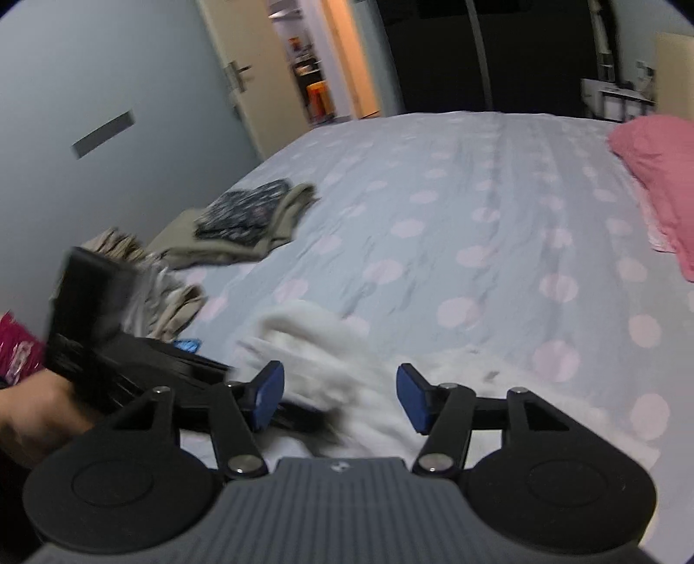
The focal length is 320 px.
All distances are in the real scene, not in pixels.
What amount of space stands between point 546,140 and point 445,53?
57.34 inches

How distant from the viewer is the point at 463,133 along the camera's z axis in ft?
3.532

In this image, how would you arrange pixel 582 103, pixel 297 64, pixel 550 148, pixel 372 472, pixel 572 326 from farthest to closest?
1. pixel 297 64
2. pixel 582 103
3. pixel 550 148
4. pixel 572 326
5. pixel 372 472

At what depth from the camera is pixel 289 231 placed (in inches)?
30.53

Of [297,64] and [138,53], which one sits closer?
[138,53]

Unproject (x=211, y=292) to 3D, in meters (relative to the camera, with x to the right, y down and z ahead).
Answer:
(-0.301, 0.003, 0.713)

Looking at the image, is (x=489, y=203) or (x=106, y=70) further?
(x=106, y=70)

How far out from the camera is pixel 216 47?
1.649 meters

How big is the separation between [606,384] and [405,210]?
0.583 metres

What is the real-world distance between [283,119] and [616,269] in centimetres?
256.5

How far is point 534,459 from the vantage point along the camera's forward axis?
0.051 m

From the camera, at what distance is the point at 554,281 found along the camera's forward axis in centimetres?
47.1

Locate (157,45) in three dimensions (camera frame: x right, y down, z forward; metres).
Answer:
(-1.172, -1.567, 1.361)

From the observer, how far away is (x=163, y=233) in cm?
92.1

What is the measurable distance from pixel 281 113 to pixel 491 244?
2365 mm

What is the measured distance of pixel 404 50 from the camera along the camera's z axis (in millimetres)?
1896

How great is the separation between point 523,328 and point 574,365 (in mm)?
101

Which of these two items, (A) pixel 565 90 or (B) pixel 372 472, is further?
(A) pixel 565 90

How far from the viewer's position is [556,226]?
569 mm

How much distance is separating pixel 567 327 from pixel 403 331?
0.866 feet

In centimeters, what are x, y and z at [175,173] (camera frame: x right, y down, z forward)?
(-105.6, -74.9, 177.7)

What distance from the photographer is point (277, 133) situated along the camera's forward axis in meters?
2.350

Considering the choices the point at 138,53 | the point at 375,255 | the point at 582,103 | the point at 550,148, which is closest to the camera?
the point at 375,255
